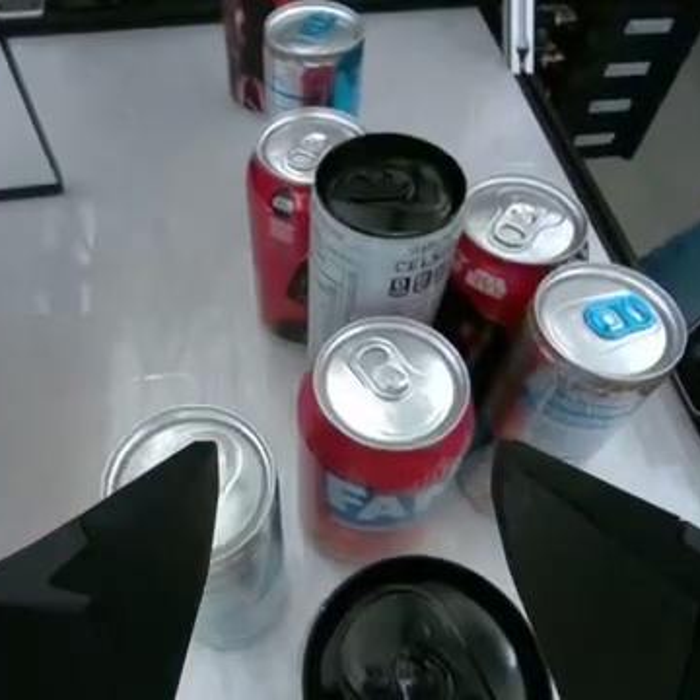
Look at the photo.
In the wrist-mounted camera's picture, how far above or below the tool's aim does the black-topped can @ (415,627) appear? Answer: down by 53 mm
How far to go forward till I'm level with the black-topped can @ (415,627)? Answer: 18 mm
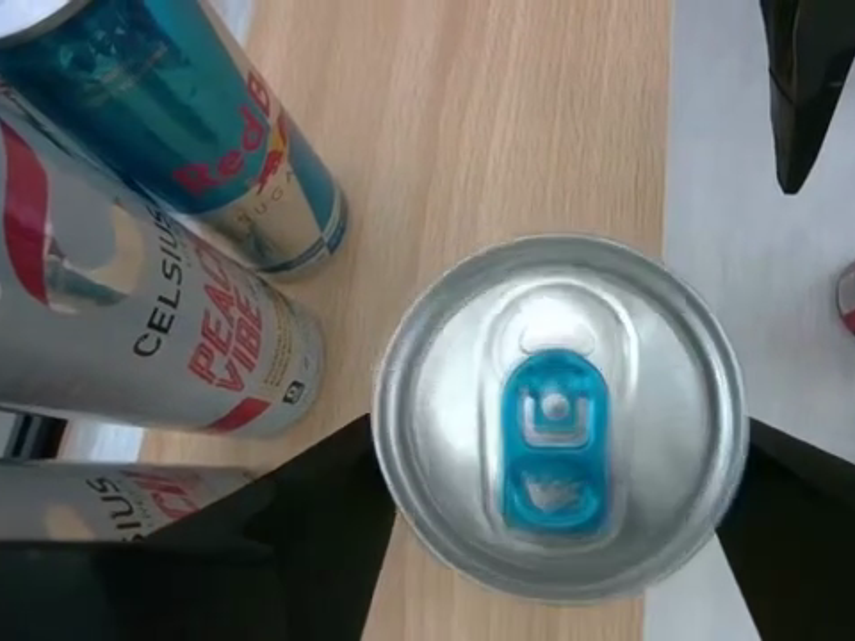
In the wrist-mounted camera's picture, how far above or below the tool's aim does the teal Red Bull can @ (166,123) appear? Answer: up by 54 mm
How far to go forward till I'm level with the teal Red Bull can @ (166,123)? Answer: 44 mm
